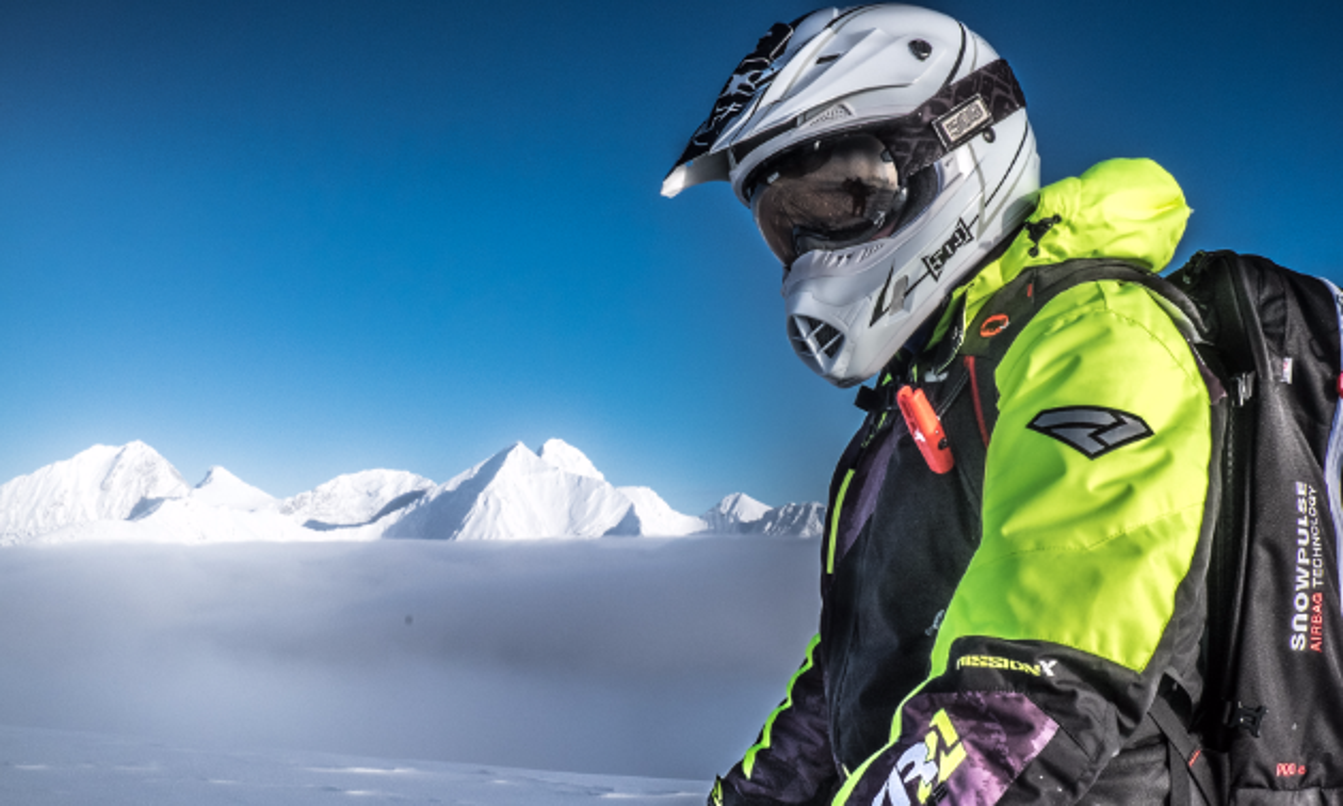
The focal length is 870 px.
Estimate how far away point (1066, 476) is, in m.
0.489
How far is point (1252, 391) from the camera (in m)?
0.560
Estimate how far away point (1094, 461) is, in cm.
48.9
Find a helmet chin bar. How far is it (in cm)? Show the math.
Location: (907, 265)
Edges: (802, 359), (1032, 150)
Size in the image = sqrt((1032 - 802)**2 + (359 - 150)**2) = 311 px
Physical size ~ 28.0 cm
Depth = focal length * physical size / size in the image = 870 * 28.0 / 311 = 78.3 cm
